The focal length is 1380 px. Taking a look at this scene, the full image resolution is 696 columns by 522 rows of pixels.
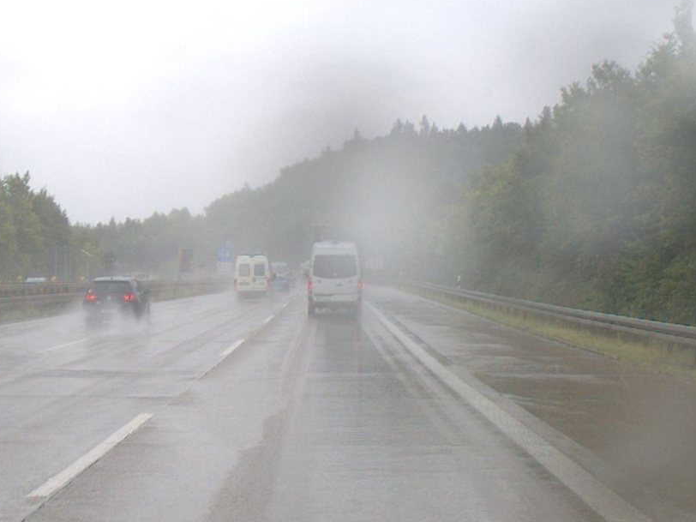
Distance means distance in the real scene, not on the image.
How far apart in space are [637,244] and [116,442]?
33.7 m

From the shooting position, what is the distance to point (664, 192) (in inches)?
1690

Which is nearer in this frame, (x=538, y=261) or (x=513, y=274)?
(x=538, y=261)

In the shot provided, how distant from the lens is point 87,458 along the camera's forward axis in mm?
11672

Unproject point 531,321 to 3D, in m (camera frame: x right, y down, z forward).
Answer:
(5.25, 1.66, 39.74)

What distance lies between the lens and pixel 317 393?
49.3 m

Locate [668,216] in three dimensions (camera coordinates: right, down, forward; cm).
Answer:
(1036, -137, 4474)

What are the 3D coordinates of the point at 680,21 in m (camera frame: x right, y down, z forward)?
(12.18, -8.36, 50.80)

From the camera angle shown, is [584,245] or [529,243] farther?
[529,243]

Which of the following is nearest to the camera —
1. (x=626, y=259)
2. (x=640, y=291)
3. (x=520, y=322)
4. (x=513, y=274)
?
(x=520, y=322)

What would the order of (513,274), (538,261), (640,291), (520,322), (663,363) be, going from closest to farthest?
1. (663,363)
2. (520,322)
3. (640,291)
4. (538,261)
5. (513,274)

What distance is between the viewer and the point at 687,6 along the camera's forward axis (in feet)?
167

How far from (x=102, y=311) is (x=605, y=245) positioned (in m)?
20.5

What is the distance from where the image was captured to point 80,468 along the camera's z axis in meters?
11.1

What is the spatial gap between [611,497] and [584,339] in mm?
22211

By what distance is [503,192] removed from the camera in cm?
7830

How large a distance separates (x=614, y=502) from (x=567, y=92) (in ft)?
213

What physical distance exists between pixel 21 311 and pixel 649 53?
23.3m

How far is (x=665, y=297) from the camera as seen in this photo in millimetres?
42880

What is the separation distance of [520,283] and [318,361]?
78.5 ft

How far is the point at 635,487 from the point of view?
1026 centimetres

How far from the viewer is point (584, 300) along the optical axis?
47.6 meters

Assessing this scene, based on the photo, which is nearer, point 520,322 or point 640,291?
point 520,322
